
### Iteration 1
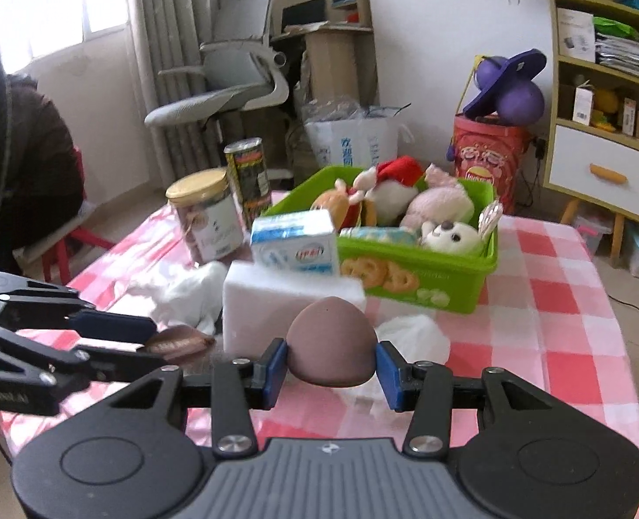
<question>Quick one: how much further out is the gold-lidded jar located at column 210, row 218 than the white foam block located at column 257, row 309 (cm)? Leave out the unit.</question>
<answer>15.2</answer>
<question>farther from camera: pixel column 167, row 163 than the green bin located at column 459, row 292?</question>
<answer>yep</answer>

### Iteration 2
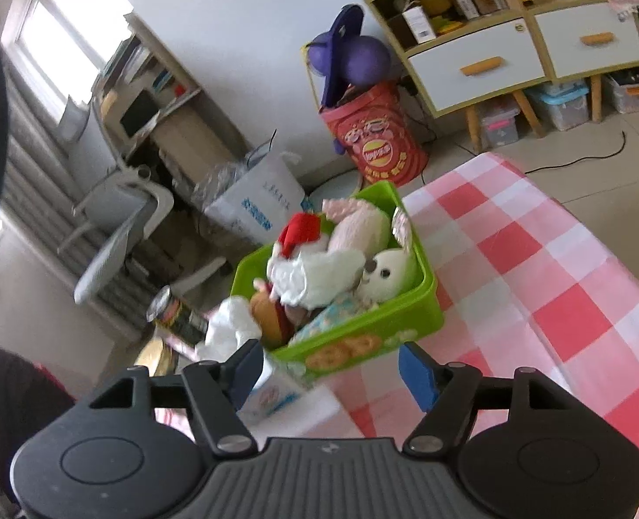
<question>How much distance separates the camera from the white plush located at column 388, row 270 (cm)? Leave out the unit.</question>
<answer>28.9</answer>
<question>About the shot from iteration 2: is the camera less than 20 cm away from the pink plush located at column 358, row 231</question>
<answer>nope</answer>
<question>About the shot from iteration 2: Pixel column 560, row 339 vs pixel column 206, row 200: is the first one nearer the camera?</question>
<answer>yep</answer>
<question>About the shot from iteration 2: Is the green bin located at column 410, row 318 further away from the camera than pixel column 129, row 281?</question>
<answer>nope</answer>
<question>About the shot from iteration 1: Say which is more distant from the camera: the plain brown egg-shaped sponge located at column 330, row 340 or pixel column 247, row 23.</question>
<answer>pixel column 247, row 23</answer>
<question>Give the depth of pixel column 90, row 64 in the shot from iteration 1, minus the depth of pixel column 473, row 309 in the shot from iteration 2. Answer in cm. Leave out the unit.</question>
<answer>89.5</answer>
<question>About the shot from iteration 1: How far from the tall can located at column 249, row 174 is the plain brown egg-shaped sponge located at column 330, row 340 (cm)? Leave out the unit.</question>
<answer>34.5</answer>
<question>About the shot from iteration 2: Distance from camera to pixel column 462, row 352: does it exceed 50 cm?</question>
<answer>nope</answer>
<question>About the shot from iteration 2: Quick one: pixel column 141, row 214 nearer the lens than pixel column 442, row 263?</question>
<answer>nope</answer>
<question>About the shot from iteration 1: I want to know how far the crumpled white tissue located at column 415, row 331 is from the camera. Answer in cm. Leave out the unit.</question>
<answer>22.5</answer>
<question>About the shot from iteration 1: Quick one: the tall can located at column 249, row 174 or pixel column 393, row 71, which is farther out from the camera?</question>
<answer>pixel column 393, row 71</answer>
